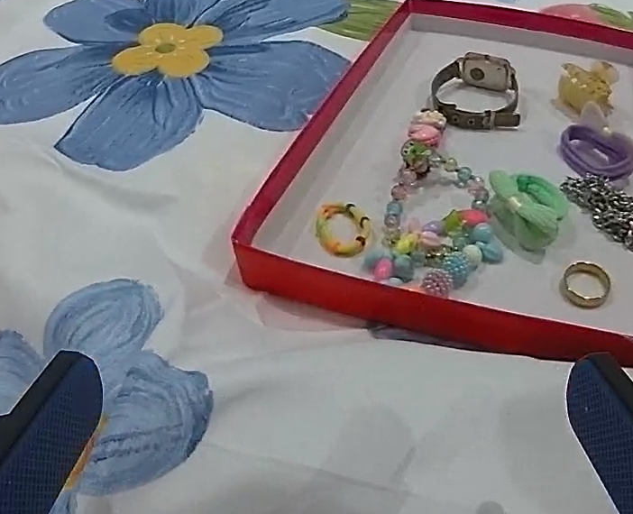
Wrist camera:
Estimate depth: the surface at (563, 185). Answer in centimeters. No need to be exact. 28 centimeters
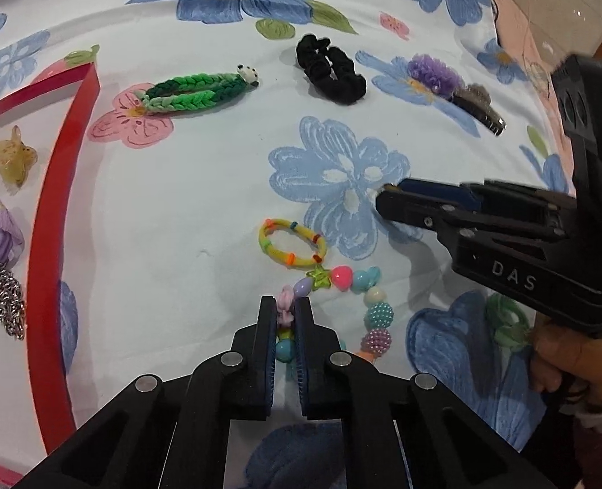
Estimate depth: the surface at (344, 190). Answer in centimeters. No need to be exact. 17 centimeters
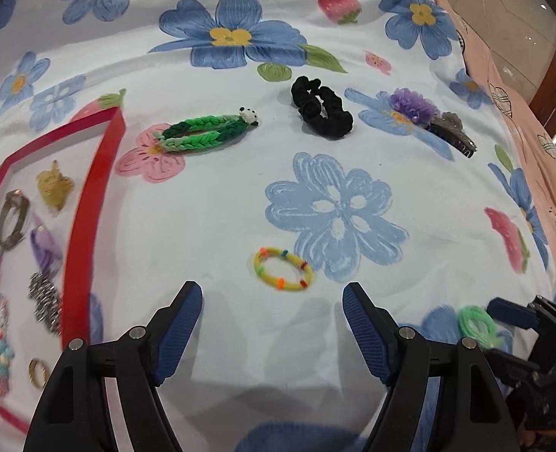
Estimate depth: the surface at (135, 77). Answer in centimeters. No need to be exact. 23 centimeters
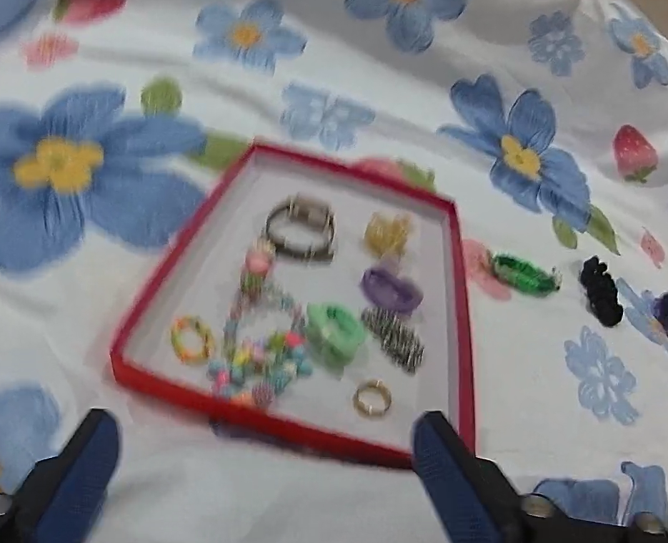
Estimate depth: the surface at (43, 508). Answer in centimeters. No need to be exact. 6 centimeters
